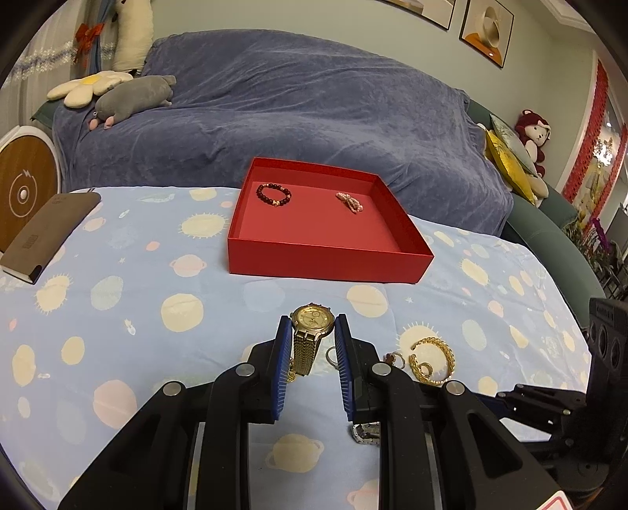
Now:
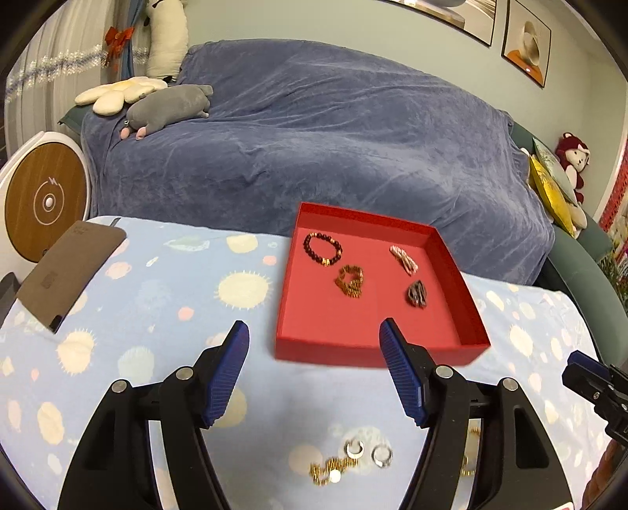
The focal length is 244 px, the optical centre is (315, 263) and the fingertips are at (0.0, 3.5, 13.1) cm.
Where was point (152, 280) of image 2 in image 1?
[124, 228]
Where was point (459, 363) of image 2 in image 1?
[405, 277]
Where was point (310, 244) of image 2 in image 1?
[262, 191]
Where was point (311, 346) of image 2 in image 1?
[259, 244]
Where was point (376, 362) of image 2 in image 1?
[323, 274]
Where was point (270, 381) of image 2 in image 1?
[224, 288]
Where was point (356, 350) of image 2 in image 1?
[300, 246]
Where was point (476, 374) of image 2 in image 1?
[428, 292]
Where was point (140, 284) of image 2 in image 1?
[113, 232]
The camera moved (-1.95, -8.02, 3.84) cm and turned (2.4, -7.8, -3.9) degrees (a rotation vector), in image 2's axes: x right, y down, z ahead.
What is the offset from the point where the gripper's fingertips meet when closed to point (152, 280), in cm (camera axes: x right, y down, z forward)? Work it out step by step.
In image 1: (124, 228)
Lens distortion: too large to triangulate
Depth ≈ 26.5 cm
Right of the camera ≈ -21.1 cm
Down from the camera ≈ 2.2 cm
From the fingertips = (right, down, depth) - fingertips = (-21.1, 2.2, 26.5) - (0.0, 3.5, 13.1) = (-21.1, -1.3, 13.4) cm
Between the fingers? no
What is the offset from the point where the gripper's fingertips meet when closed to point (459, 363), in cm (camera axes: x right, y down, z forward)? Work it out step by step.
In image 1: (405, 277)
Lens distortion: too large to triangulate
Depth ≈ 23.7 cm
Right of the camera ≈ 17.2 cm
Down from the camera ≈ 11.9 cm
From the fingertips = (right, down, depth) - fingertips = (17.2, 11.9, 23.7) - (0.0, 3.5, 13.1) = (17.2, 8.4, 10.6) cm
Between the fingers? no
